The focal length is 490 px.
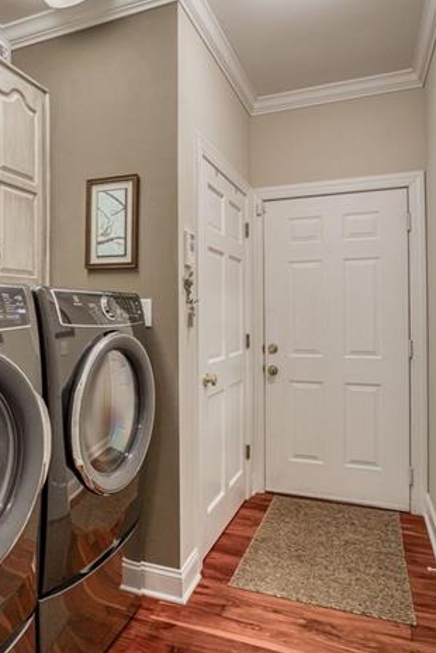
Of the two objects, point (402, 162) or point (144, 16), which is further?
point (402, 162)

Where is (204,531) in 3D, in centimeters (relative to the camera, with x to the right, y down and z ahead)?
(-8, 99, 241)

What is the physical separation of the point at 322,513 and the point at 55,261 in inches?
85.3

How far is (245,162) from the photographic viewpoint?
3.19 m

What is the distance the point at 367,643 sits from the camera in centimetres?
193

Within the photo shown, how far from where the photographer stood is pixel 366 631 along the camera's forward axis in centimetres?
200

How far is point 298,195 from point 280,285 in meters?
0.60

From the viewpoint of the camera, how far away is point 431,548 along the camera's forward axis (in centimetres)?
272

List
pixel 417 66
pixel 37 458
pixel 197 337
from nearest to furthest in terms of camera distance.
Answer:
pixel 37 458, pixel 197 337, pixel 417 66

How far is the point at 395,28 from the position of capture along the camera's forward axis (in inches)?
99.2

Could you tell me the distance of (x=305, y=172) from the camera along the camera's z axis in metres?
3.21

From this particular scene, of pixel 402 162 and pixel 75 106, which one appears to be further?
pixel 402 162

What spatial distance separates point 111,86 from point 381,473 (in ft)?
8.84

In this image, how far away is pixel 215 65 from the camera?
254cm

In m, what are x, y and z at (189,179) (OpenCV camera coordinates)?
(-0.14, -0.66, 2.15)

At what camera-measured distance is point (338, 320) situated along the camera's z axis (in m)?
3.22

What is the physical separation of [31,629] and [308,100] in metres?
3.13

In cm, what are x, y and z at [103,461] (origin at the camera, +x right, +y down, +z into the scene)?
(-41, 48, 171)

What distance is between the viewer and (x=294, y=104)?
319cm

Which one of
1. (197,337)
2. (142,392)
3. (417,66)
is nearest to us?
(142,392)

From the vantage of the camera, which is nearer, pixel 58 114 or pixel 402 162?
pixel 58 114

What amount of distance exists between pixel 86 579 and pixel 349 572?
1.35 m

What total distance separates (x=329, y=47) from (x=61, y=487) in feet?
8.42
